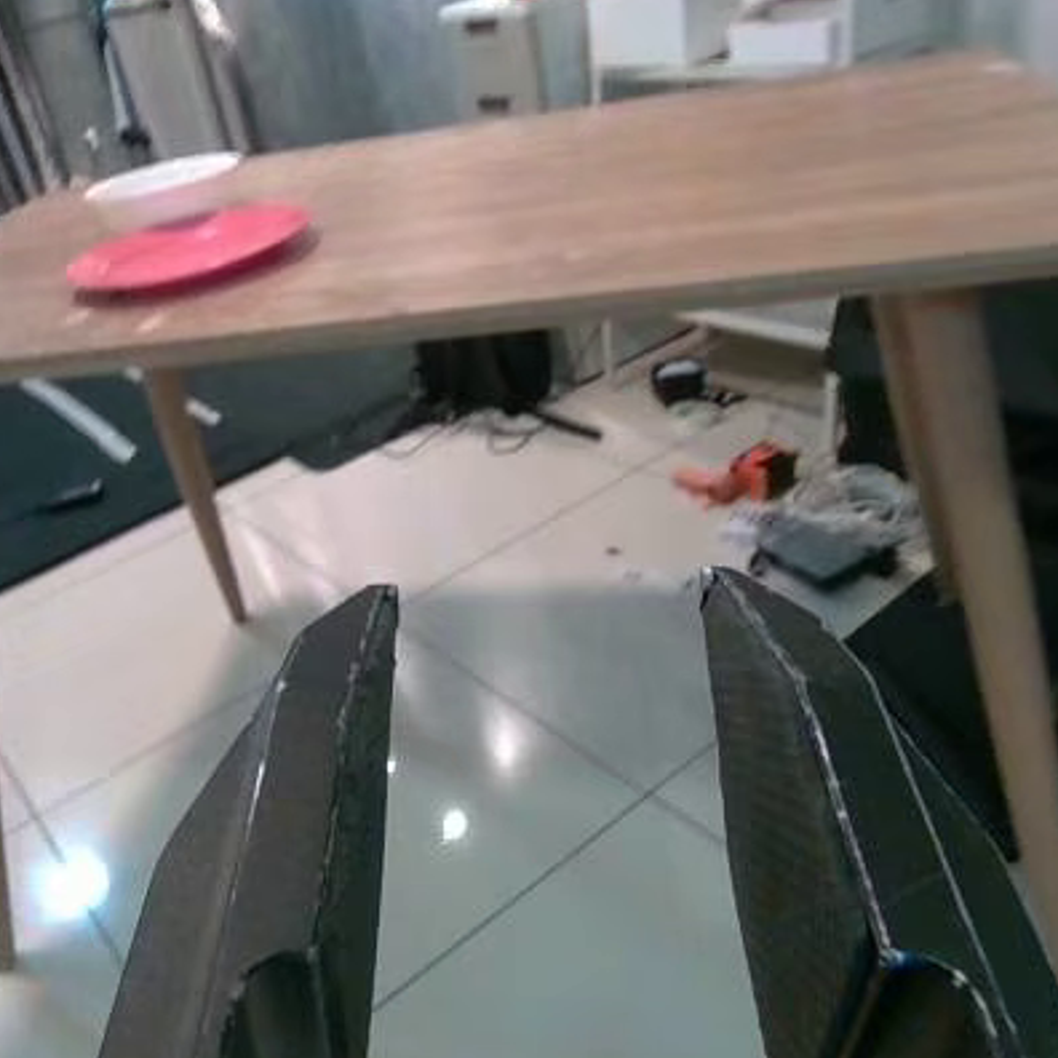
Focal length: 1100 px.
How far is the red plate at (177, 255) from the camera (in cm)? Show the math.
True size ~ 18.7 cm
Edge pixels: (75, 282), (308, 222)
Size in pixels = sqrt((308 - 75)**2 + (282 - 222)**2) = 241 px
Distance = focal length * true size / size in pixels = 1100 * 18.7 / 241 = 85.4 cm
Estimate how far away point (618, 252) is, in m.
0.689
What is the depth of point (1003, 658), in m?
0.815
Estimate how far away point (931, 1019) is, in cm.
6.7
